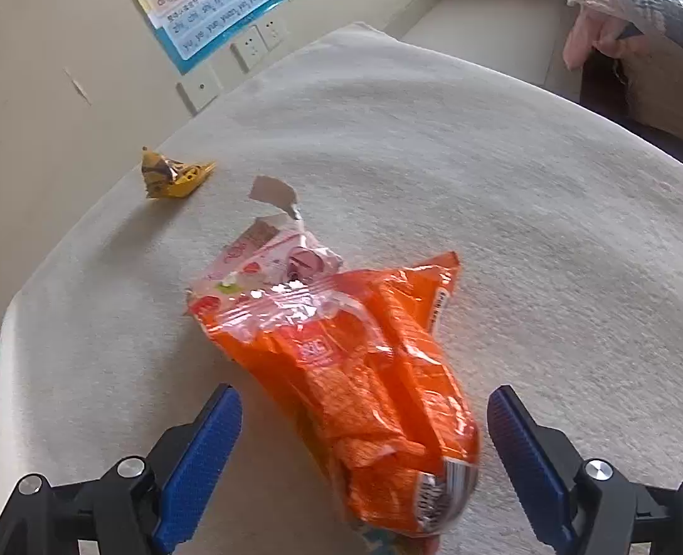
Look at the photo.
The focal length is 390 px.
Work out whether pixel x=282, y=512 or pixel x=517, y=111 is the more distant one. pixel x=517, y=111
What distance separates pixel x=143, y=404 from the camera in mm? 205mm
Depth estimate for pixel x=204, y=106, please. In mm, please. 760mm
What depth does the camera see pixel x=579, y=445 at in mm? 125mm
